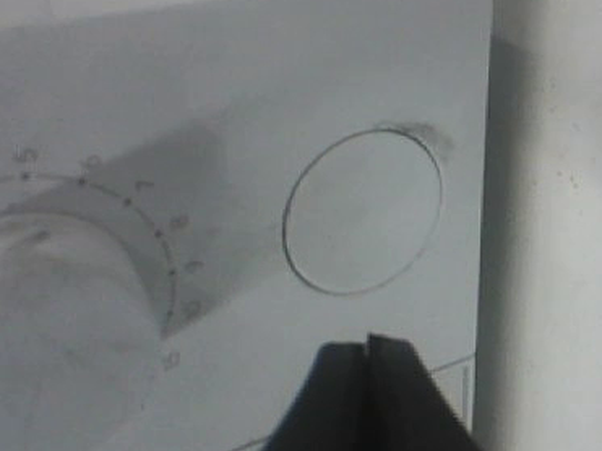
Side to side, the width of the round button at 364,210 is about 36 mm.
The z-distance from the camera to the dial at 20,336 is 118 mm.
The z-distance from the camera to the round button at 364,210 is 158 mm.
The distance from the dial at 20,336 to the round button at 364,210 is 66 mm.
